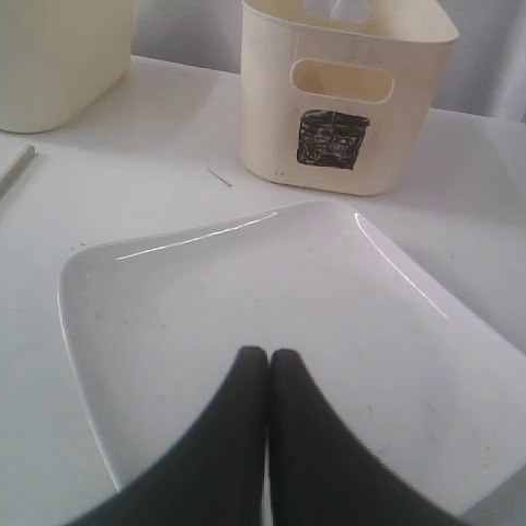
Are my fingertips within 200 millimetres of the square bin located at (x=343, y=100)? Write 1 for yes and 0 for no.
0

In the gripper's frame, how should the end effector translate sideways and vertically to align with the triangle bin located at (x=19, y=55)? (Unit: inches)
left: 7.8 inches and up: 2.3 inches

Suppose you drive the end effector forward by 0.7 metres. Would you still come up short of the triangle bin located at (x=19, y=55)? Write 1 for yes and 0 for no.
0

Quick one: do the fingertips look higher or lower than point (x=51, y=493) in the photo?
higher

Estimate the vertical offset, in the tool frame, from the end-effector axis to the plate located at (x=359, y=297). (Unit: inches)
down: 3.8 inches

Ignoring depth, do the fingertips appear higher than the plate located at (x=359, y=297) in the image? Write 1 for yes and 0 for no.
0

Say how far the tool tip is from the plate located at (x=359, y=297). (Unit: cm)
around 26.4 centimetres

